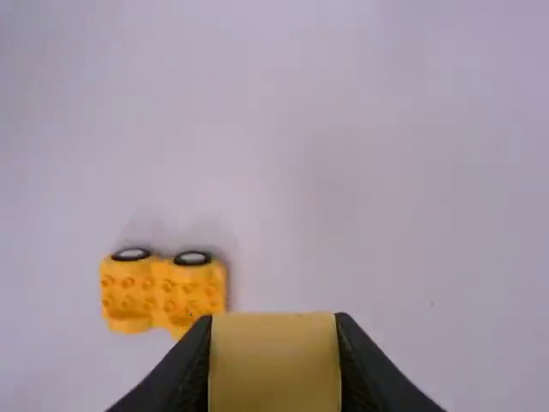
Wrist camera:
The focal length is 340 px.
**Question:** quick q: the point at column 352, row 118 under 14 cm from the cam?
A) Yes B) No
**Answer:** B

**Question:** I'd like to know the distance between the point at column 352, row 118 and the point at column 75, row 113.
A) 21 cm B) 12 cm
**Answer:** A

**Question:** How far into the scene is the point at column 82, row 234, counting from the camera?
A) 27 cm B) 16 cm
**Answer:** A

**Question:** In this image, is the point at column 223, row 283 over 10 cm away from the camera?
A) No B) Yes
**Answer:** B

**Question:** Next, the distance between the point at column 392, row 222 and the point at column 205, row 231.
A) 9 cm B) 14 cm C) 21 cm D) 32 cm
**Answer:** B

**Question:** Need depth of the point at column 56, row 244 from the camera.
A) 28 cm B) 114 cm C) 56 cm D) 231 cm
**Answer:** A

